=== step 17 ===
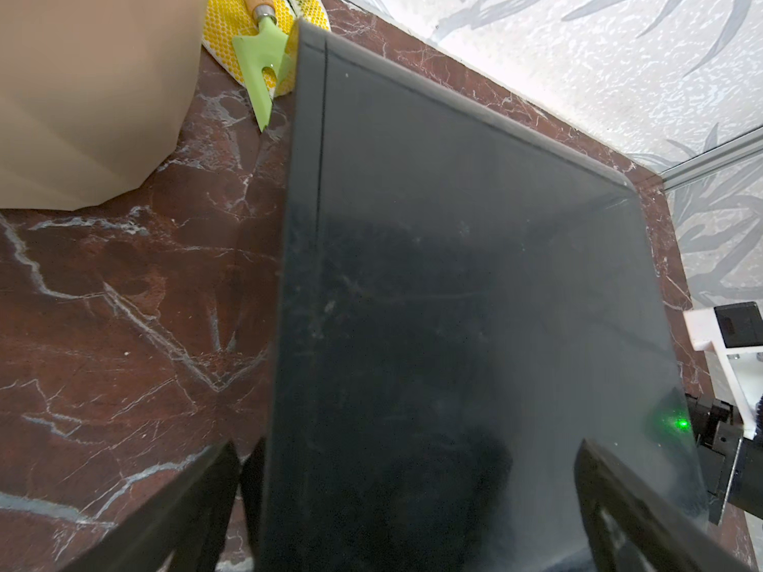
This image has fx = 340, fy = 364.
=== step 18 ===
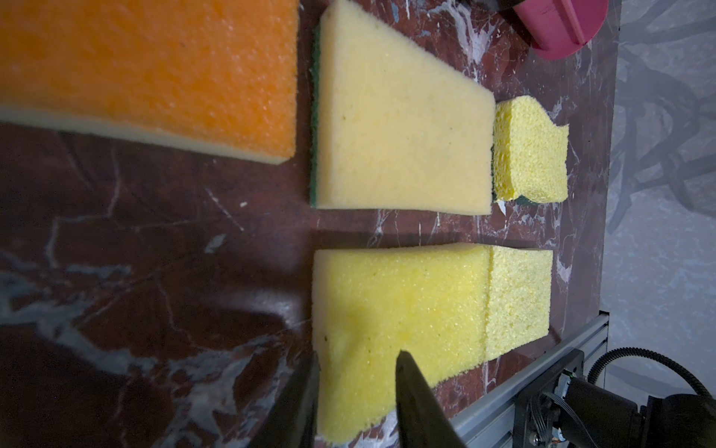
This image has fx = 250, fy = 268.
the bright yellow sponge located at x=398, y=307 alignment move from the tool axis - right 2.0 centimeters, then up 0.3 centimeters
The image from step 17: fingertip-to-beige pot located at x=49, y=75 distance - 15.7 centimeters
